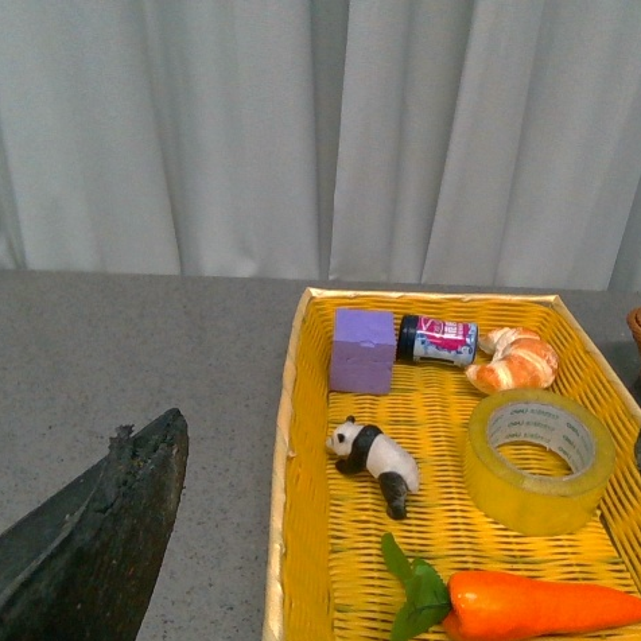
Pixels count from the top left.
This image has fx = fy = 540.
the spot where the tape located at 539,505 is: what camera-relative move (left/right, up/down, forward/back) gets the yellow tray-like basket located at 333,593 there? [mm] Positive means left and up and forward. (-145, +46, +33)
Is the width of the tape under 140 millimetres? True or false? True.
